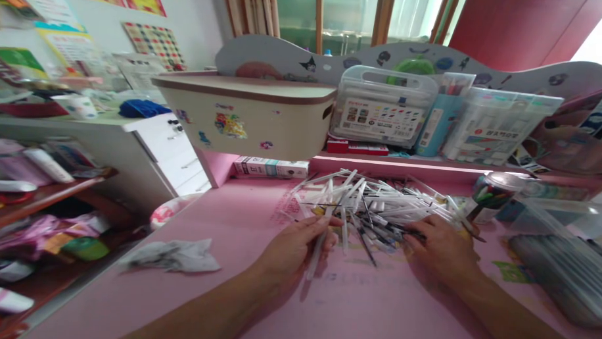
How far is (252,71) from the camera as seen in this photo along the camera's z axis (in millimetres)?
423

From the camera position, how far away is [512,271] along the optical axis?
0.871ft

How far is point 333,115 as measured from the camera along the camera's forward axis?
0.36 metres

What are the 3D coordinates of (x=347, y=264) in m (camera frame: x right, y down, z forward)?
(0.073, 0.193, 0.311)

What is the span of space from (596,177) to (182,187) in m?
1.38

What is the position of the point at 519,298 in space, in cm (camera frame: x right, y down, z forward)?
(30.6, 24.5, 23.2)

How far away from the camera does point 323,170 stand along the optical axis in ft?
1.83

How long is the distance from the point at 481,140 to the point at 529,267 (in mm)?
290

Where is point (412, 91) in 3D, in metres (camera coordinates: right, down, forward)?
(0.181, -0.171, 0.297)

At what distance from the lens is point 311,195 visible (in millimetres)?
470

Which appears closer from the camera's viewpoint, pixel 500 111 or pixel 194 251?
pixel 500 111

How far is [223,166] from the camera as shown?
0.52 meters

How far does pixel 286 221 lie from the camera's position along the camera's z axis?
0.41m

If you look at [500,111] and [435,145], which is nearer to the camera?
[500,111]

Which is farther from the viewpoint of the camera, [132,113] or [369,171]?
[132,113]

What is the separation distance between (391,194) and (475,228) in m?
0.19

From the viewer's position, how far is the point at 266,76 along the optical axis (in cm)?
43.0

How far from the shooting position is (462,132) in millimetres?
288

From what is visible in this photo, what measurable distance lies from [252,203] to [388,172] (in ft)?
1.15

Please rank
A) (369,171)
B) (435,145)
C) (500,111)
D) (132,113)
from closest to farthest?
(500,111) < (435,145) < (369,171) < (132,113)

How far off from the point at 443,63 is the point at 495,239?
1.461 ft

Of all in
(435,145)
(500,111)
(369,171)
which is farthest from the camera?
(369,171)

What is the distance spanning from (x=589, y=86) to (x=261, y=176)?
70.2 centimetres
